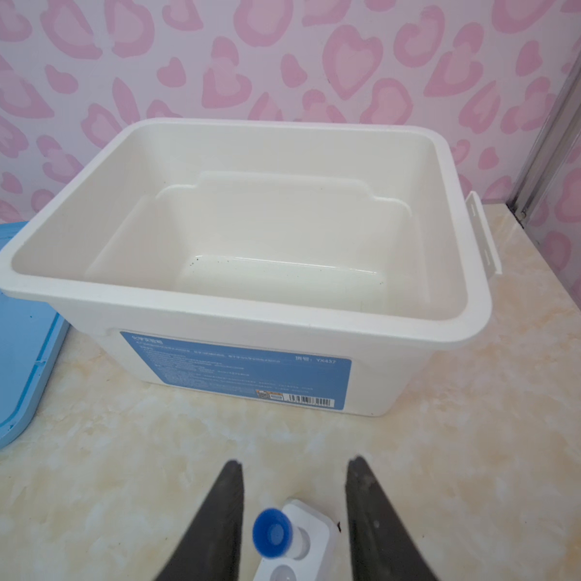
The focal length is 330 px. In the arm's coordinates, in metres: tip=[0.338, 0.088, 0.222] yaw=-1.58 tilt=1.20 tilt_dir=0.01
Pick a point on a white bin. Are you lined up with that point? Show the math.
White bin: pixel (270, 261)
Where the gripper would land if it went straight down: (304, 548)
Error right in the picture ≈ -0.036 m
Error up in the picture ≈ 0.303 m
Picture right, in the arm's axes = (cos(yaw), sin(yaw)) = (cos(-1.58), sin(-1.58)) = (-0.009, -1.000)
Picture up, in the arm's axes = (-sin(yaw), cos(yaw)) = (1.000, -0.009)
Move = error right * picture right + error up * picture up = -0.036 * (-0.009, -1.000) + 0.303 * (1.000, -0.009) = (0.303, 0.033) m
Goal = tip + move = (0.338, 0.088) + (0.303, 0.033) = (0.641, 0.121) m
Distance to move = sqrt(0.303^2 + 0.033^2) = 0.305 m
Lined up (within 0.02 m)? 0.305 >= 0.02, so no
